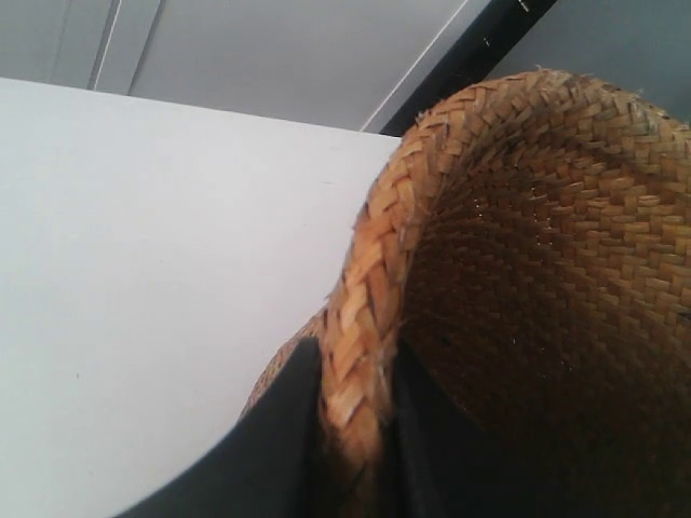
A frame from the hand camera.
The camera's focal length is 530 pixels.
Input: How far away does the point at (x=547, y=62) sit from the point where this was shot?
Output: 46.2 inches
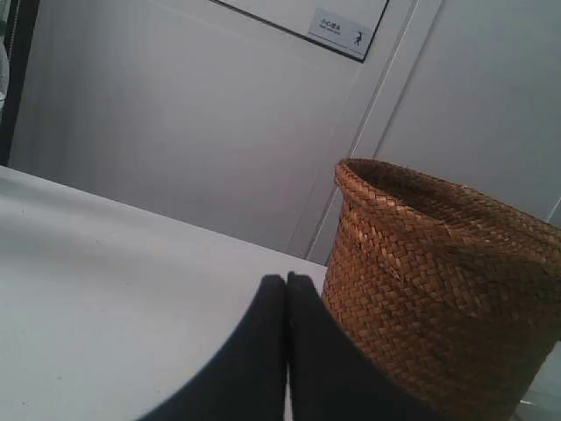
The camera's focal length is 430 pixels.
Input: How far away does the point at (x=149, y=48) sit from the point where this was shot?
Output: 38.4 inches
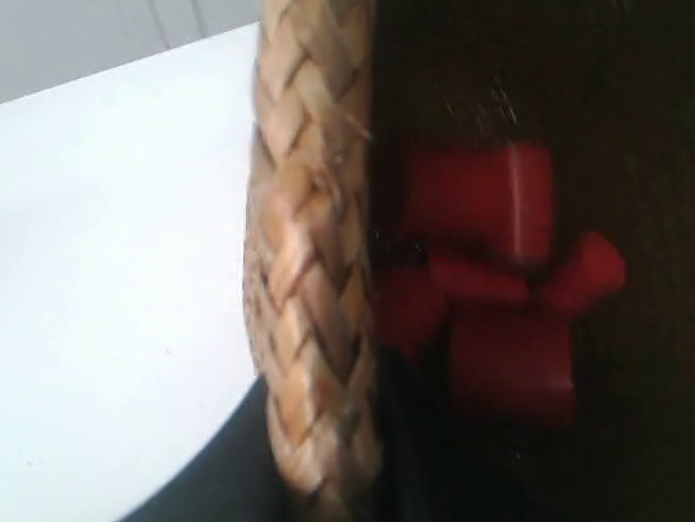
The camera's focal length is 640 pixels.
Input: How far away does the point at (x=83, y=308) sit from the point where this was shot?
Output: 17.3 inches
